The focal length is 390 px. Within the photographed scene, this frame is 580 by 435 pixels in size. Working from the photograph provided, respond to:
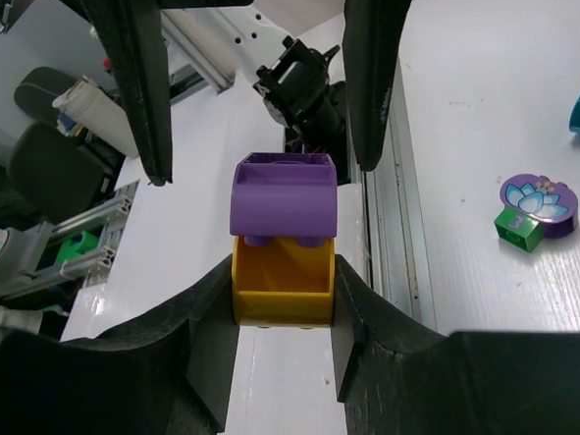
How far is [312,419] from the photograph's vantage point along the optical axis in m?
0.377

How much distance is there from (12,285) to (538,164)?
3.255 feet

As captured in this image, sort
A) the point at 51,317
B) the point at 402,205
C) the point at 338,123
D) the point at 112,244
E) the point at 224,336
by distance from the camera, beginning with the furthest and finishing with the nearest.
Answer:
the point at 51,317 → the point at 112,244 → the point at 338,123 → the point at 402,205 → the point at 224,336

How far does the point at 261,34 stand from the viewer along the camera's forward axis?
431 millimetres

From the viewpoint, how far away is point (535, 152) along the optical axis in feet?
1.253

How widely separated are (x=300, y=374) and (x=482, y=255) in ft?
0.725

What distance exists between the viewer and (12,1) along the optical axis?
2.161 ft

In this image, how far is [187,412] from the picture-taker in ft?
0.252

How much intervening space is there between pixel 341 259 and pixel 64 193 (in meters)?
1.841

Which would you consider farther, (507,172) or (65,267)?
(65,267)

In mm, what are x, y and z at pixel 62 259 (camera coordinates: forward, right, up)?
(833, -487, -90)

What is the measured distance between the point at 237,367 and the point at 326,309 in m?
0.380

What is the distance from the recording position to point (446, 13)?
0.560 metres

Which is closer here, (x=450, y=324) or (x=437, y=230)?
(x=450, y=324)

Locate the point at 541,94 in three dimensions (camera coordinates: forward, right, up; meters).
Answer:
(0.408, 0.275, 0.134)

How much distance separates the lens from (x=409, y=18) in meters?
0.604

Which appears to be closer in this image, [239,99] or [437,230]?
[437,230]

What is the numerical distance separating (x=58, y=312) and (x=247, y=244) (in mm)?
990

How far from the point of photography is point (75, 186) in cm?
174.5

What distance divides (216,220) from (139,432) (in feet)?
1.870

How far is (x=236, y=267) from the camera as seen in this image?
12.2cm

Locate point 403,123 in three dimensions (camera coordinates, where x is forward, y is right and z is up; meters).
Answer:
(0.503, 0.151, 0.125)

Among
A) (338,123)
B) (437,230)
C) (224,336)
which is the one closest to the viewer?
(224,336)
